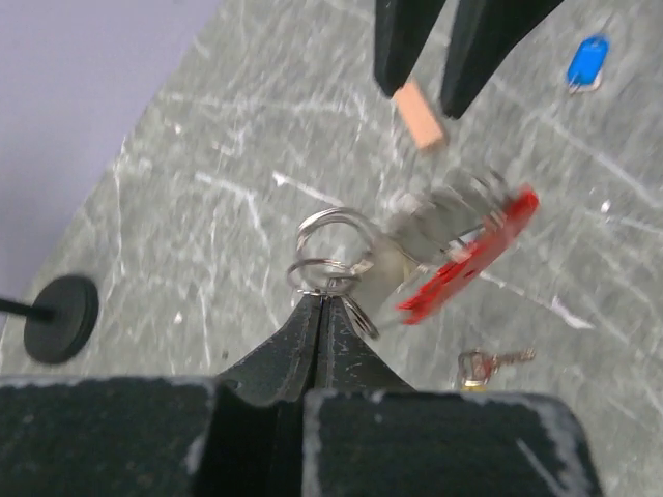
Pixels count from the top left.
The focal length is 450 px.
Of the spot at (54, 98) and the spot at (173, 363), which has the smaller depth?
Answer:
The spot at (173, 363).
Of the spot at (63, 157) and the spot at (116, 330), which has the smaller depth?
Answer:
The spot at (116, 330).
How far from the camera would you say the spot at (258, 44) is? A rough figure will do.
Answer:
Approx. 56 cm.
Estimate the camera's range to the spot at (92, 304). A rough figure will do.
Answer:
Approx. 52 cm.
